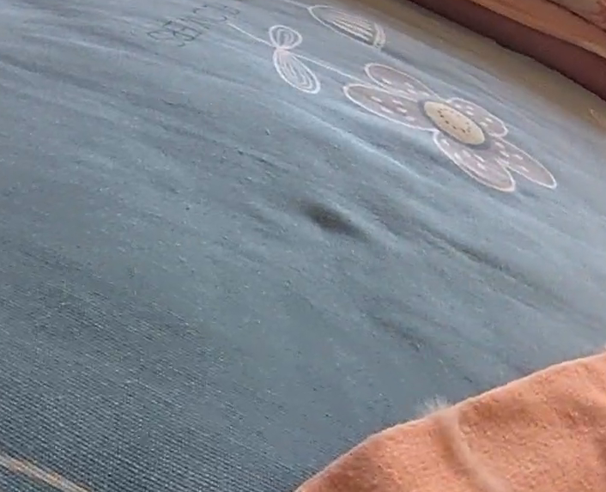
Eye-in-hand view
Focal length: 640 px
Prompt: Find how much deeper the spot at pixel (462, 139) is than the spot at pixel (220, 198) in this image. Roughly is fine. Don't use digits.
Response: eighteen centimetres

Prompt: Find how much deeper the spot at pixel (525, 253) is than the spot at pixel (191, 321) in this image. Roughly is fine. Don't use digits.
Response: fourteen centimetres

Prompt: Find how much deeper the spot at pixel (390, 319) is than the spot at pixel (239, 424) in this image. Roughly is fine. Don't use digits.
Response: seven centimetres

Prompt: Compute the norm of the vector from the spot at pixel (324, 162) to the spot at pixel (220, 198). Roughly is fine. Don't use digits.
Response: eight centimetres

